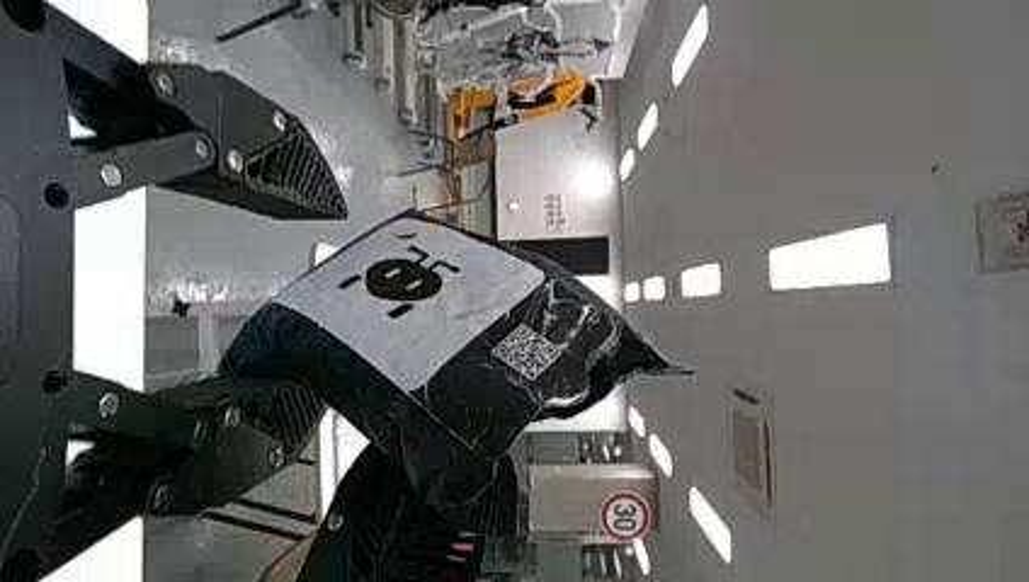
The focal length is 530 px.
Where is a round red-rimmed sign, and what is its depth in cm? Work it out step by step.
Pixel: (627, 517)
Opposite edges: (600, 516), (651, 516)
Apparent size = 651 - 600 = 51 px
True size ≈ 45.4 cm
Depth = focal length · true size / apparent size = 530 · 45.4 / 51 = 471.8 cm
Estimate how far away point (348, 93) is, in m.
3.132
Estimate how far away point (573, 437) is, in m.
8.846
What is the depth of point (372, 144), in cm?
351.1
